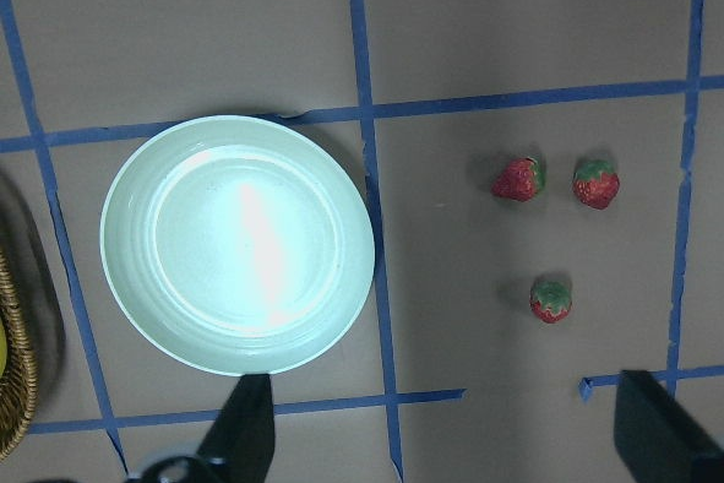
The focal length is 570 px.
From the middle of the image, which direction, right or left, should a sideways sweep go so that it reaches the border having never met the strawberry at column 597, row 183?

left

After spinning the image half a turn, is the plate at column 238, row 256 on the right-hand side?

yes

